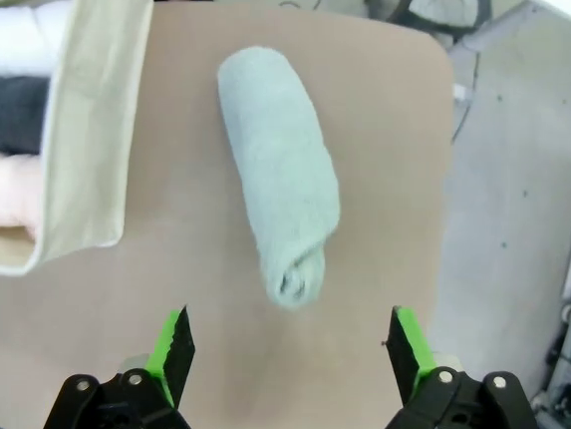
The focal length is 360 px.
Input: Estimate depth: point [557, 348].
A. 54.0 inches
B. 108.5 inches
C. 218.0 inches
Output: A
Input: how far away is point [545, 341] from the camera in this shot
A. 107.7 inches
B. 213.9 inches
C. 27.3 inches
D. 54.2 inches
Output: D
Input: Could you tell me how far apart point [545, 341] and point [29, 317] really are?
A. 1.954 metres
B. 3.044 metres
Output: A
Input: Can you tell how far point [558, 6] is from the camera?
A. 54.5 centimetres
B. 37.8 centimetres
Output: B
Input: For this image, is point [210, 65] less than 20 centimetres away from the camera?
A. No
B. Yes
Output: A
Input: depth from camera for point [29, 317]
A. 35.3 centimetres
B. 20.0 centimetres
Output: A
